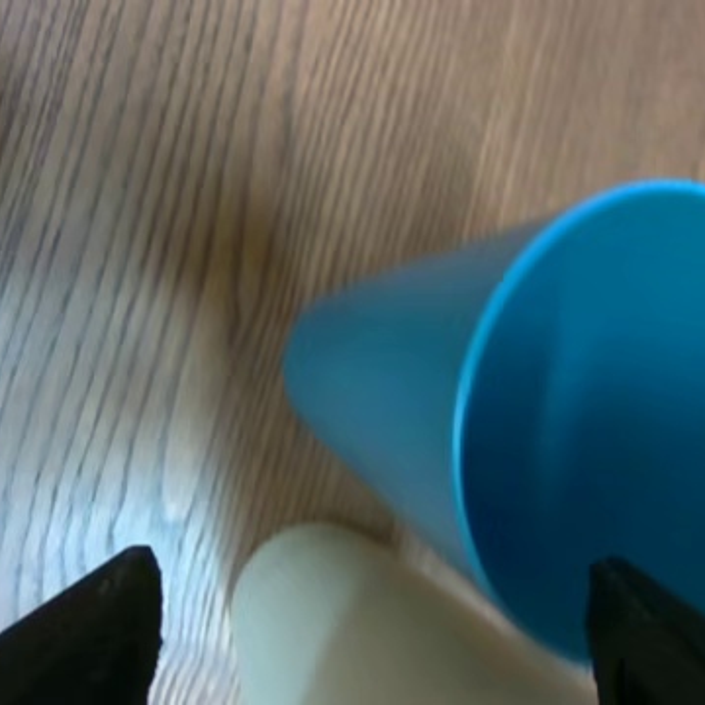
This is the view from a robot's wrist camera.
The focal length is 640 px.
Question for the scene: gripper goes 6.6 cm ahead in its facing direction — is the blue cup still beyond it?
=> yes
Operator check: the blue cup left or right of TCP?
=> right
